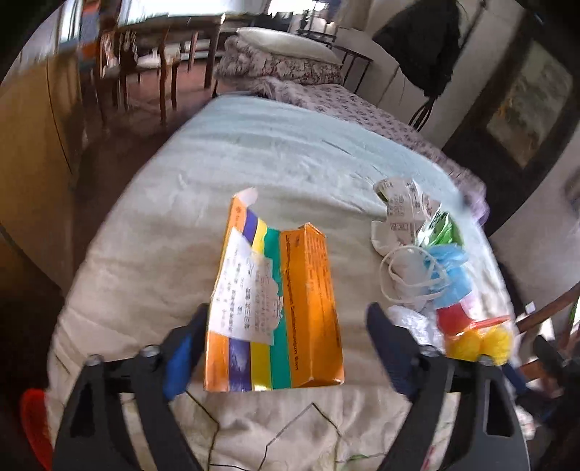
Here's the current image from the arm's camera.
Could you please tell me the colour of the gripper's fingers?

Mostly black.

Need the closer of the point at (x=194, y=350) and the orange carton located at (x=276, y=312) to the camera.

point at (x=194, y=350)

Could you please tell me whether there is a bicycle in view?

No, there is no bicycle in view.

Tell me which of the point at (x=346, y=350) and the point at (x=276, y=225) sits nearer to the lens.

point at (x=346, y=350)

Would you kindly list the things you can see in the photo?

I can see a striped carton, a pile of crumpled wrappers, a pale covered surface, black gripper fingers, wooden furniture and a bed with a patterned cover.

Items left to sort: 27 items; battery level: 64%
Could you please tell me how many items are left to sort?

There are 27 items left to sort.

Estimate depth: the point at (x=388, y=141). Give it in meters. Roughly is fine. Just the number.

0.34

